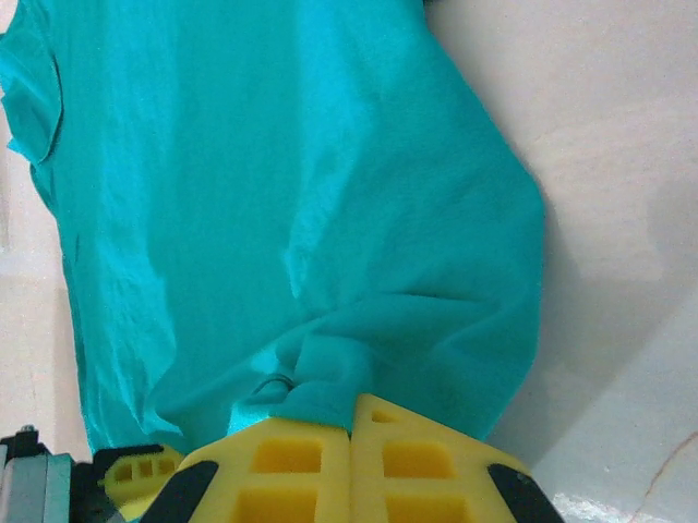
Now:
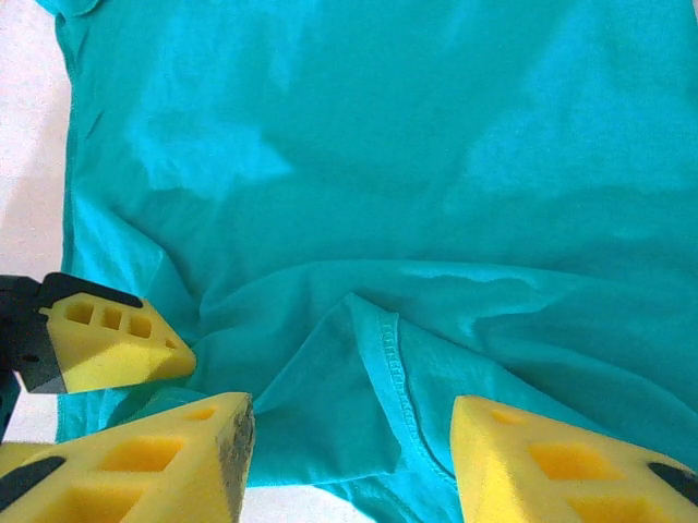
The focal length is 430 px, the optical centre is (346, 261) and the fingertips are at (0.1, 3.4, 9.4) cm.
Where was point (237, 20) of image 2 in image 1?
[134, 134]
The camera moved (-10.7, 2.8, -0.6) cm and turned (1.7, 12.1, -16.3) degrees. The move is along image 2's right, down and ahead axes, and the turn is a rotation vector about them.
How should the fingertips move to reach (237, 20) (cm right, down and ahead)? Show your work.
Same point in image 1: (134, 134)
Lens distortion: small
Corrected for the turn = (134, 134) rotated by (-1.7, -12.1, 16.3) degrees = (62, 58)
Disparity in x = 62 - 237 = -175 px
Pixels from centre = 62 - 346 = -284 px
Depth = (focal length * move right - pixels from centre * move ahead) / disparity = (430 * (-10.7) - (-284) * (-0.6)) / (-175) = (-4601 - 170.4) / (-175) = -4771.4 / (-175) = 27.3 cm
Right of the camera ~ -7.0 cm
Down from the camera ~ -15.5 cm
Offset = (right, down, depth) - fingertips = (-7.0, -15.5, 27.3) - (0.1, 3.4, 9.4) = (-7.1, -18.9, 17.9) cm
Between the fingers? no
